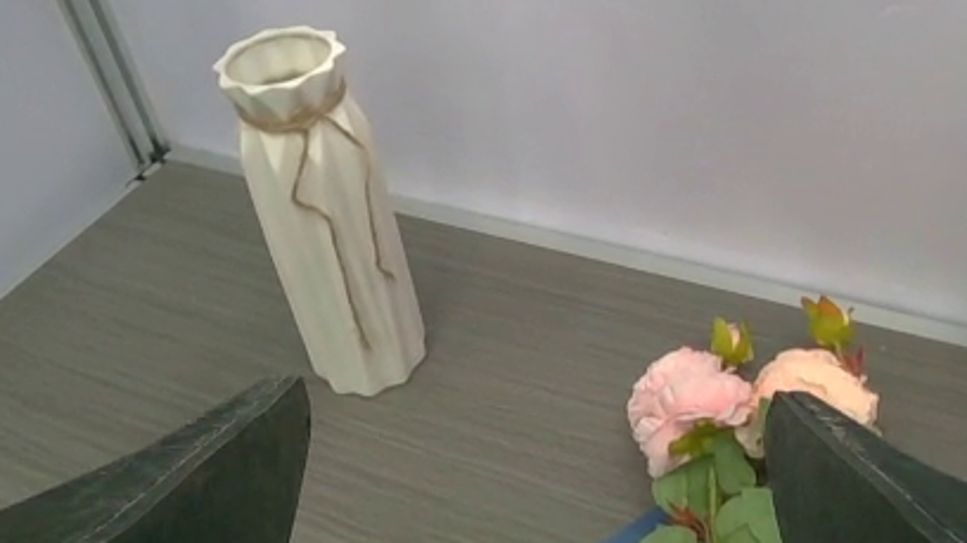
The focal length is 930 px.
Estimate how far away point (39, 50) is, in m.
0.798
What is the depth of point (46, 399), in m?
0.661
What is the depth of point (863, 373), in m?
0.560
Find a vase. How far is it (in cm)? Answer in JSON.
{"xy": [321, 221], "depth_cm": 53.1}
